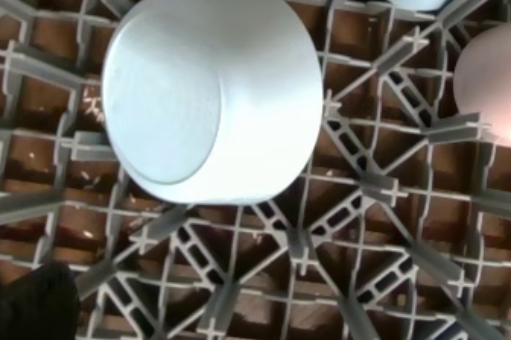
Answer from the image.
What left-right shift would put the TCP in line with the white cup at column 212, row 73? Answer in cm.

Around 4.2 cm left.

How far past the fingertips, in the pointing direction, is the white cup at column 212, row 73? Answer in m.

Something like 0.123 m.

